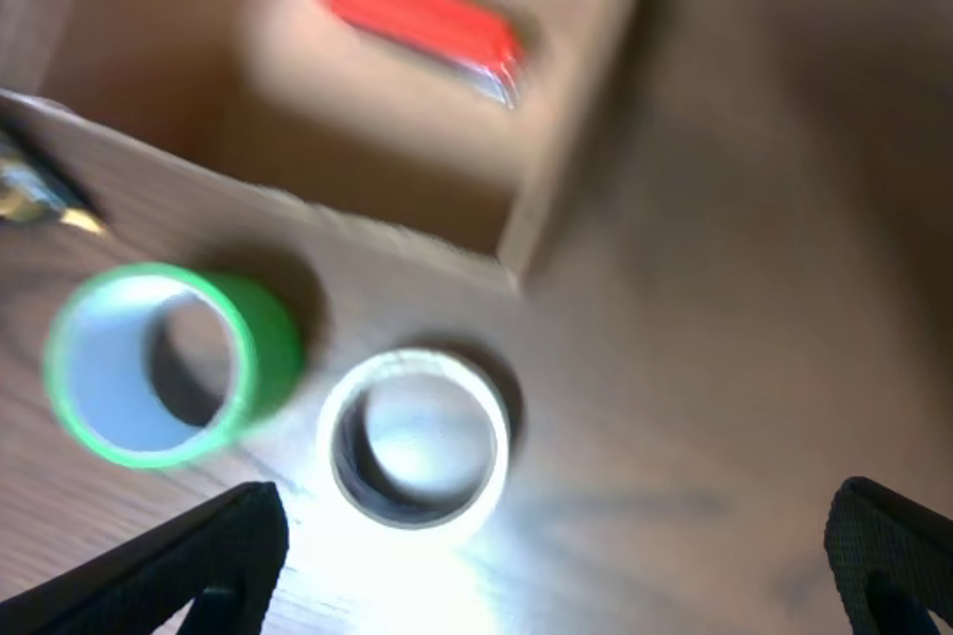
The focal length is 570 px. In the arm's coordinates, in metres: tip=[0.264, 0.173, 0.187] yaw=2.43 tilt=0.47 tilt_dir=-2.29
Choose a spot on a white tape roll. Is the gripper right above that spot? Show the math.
White tape roll: pixel (399, 519)
Going straight down, the gripper lands at: (554, 400)
Offset right in the image: about -0.077 m
Offset up in the image: about -0.060 m
Image right, in the arm's axes = (cos(yaw), sin(yaw)) = (cos(2.43), sin(2.43)) = (-0.757, 0.653)
Image up, in the arm's axes = (-sin(yaw), cos(yaw)) = (-0.653, -0.757)
Move = offset right * image right + offset up * image up = -0.077 * (-0.757, 0.653) + (-0.060) * (-0.653, -0.757) = (0.097, -0.005) m
Goal = tip + move = (0.264, 0.173) + (0.097, -0.005) = (0.361, 0.168) m
Length of the move = sqrt(0.097^2 + (-0.005)^2) = 0.097 m
Lined up (within 0.02 m)? 0.097 >= 0.02, so no
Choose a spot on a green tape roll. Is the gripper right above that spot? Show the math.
Green tape roll: pixel (112, 413)
Going straight down, the gripper lands at: (554, 400)
Offset right in the image: about -0.203 m
Offset up in the image: about -0.003 m
Image right, in the arm's axes = (cos(yaw), sin(yaw)) = (cos(2.43), sin(2.43)) = (-0.757, 0.653)
Image up, in the arm's axes = (-sin(yaw), cos(yaw)) = (-0.653, -0.757)
Move = offset right * image right + offset up * image up = -0.203 * (-0.757, 0.653) + (-0.003) * (-0.653, -0.757) = (0.156, -0.130) m
Goal = tip + move = (0.264, 0.173) + (0.156, -0.130) = (0.420, 0.043) m
Length of the move = sqrt(0.156^2 + (-0.130)^2) = 0.203 m
Lined up (within 0.02 m)? 0.203 >= 0.02, so no
